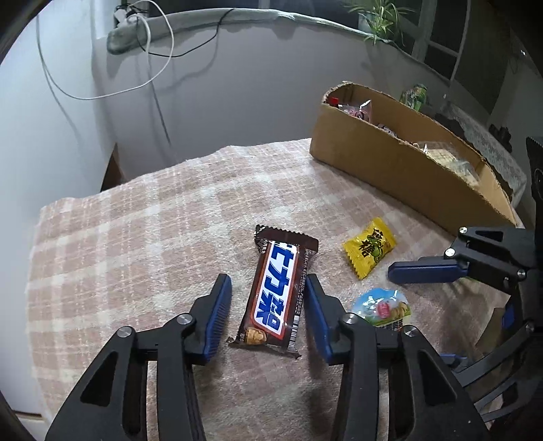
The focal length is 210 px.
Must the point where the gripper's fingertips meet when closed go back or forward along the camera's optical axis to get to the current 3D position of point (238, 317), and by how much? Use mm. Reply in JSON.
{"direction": "back", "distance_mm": 20}

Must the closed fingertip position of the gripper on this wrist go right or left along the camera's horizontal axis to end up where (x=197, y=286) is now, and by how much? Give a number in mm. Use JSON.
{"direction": "left", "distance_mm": 43}

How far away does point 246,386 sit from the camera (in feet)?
0.28

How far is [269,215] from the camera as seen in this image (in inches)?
6.11

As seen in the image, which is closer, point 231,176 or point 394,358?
point 394,358

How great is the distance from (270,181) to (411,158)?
0.406 ft

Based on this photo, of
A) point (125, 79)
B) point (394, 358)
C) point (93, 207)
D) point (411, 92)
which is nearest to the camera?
point (394, 358)

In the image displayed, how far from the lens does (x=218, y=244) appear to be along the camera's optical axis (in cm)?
13.7

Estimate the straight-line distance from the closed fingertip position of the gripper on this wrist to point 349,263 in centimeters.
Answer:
5.7

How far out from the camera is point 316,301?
92 millimetres

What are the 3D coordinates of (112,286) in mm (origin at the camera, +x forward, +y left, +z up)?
(108, 105, -42)

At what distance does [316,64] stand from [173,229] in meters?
0.64

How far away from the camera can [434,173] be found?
0.13 m

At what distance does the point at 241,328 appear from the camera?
9.7cm

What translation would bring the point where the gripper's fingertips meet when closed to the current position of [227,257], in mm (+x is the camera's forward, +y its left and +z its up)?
(1, 26, 14)

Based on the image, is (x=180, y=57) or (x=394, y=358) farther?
(x=180, y=57)

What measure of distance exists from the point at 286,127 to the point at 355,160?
54.0 cm

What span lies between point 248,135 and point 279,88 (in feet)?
0.60

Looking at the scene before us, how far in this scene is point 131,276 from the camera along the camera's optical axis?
11.5 cm

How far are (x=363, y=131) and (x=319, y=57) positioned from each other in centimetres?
54.4

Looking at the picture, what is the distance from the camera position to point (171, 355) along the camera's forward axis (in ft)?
0.18

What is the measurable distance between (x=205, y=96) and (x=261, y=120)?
19.7cm

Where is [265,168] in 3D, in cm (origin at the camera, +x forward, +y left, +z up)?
(18.7, 0.2, 5.2)

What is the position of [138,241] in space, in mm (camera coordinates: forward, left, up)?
(131, 95, -12)

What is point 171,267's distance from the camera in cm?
12.3

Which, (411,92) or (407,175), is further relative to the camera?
(411,92)

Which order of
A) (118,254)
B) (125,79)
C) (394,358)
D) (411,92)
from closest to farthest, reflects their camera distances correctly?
(394,358)
(118,254)
(125,79)
(411,92)
